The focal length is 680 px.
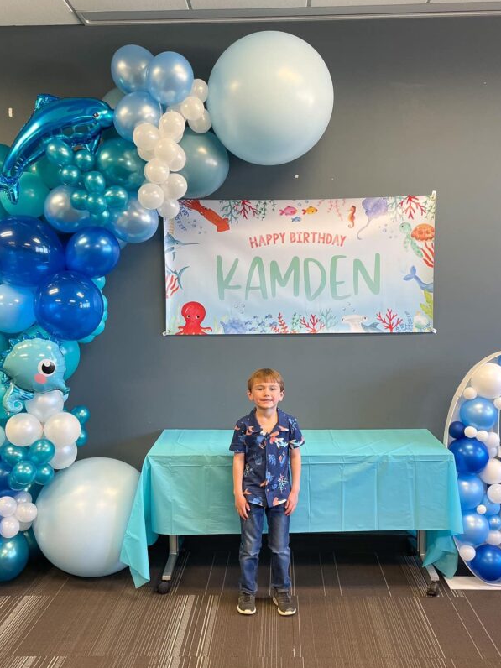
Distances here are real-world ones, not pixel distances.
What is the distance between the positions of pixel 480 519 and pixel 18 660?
6.50 ft

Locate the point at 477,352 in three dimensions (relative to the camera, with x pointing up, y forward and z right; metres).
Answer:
(-0.10, 3.43, 1.14)

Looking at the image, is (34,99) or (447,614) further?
(34,99)

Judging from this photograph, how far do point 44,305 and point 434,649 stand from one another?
2020 mm

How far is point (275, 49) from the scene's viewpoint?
2.81 metres

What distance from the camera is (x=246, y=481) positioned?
9.49 feet

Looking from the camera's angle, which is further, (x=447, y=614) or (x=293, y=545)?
(x=293, y=545)

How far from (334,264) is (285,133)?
0.79 m

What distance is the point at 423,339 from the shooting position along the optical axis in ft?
11.3

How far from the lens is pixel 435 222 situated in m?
3.40

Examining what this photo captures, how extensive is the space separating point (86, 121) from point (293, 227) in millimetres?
1092

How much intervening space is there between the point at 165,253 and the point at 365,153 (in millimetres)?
1100

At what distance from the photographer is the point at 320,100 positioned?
2.88m

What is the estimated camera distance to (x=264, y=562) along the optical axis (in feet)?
11.0

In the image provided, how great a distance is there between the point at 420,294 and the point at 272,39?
138 cm

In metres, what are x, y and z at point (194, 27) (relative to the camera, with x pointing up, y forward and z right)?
(1.47, 3.34, -0.27)

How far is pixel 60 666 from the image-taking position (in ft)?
7.87

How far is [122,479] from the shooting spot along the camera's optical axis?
3.07 metres

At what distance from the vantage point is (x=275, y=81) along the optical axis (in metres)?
2.77

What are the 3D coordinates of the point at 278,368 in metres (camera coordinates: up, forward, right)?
(-0.18, 3.45, 0.14)
